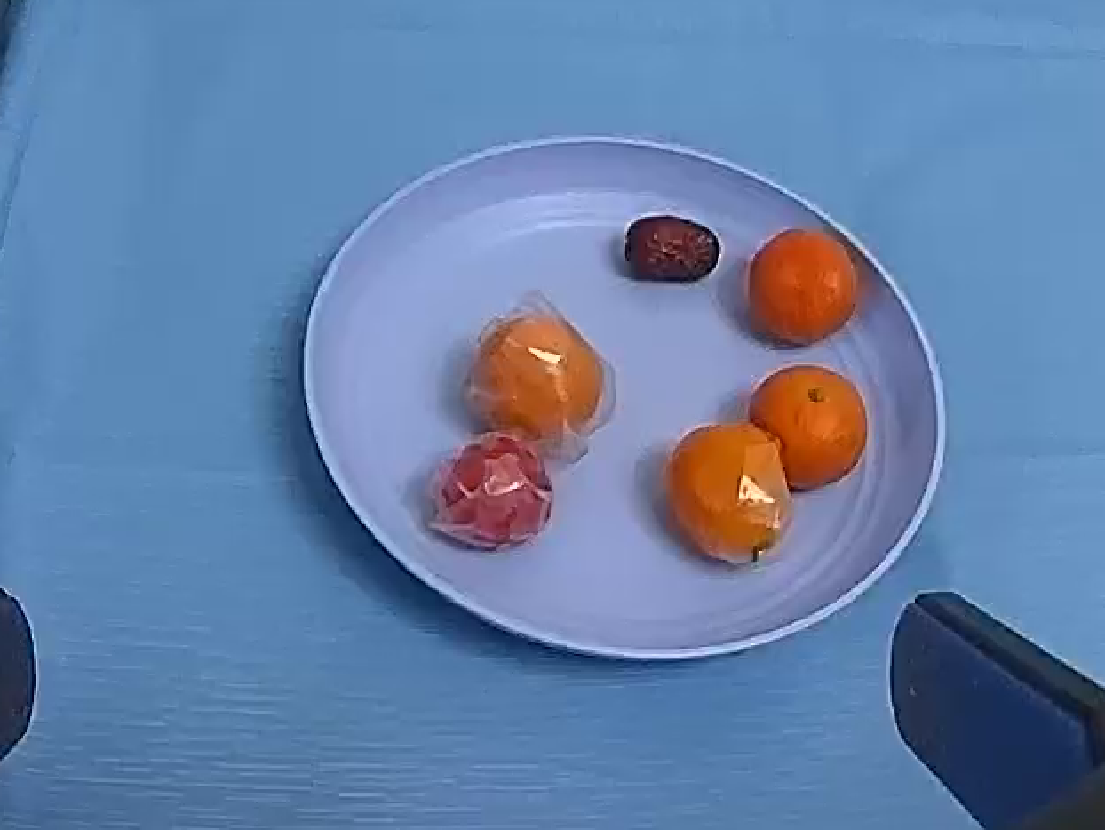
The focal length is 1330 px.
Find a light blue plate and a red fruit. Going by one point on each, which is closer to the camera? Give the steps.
Light blue plate: at (514, 223), depth ≈ 46.6 cm
Red fruit: at (494, 487), depth ≈ 37.5 cm
Compare the depths: 37.5 < 46.6
Closer to the camera: red fruit
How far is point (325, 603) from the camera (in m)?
0.376
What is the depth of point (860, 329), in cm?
44.3
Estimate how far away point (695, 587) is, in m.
0.383
